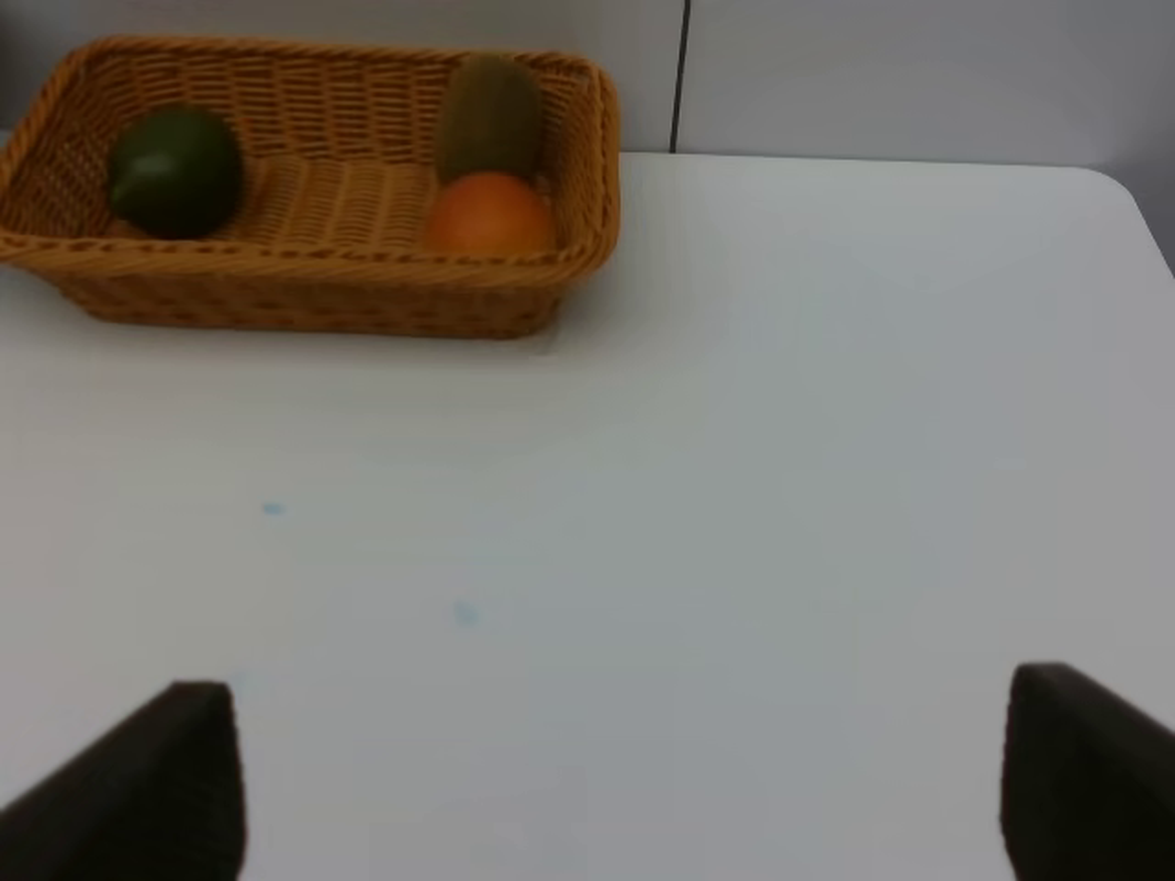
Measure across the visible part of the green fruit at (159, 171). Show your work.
Actual size ≈ 6.6 cm
Edges: (109, 171), (243, 171)
Size in pixels = 243 - 109 = 134 px
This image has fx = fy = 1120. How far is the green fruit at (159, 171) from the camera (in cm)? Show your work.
Distance = focal length · actual size / size in pixels = 1120 · 6.6 / 134 = 55.2 cm
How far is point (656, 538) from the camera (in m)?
0.48
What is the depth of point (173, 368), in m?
0.54
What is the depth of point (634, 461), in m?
0.52
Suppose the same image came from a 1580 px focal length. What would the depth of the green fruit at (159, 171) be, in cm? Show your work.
Distance = focal length · actual size / size in pixels = 1580 · 6.6 / 134 = 77.8 cm
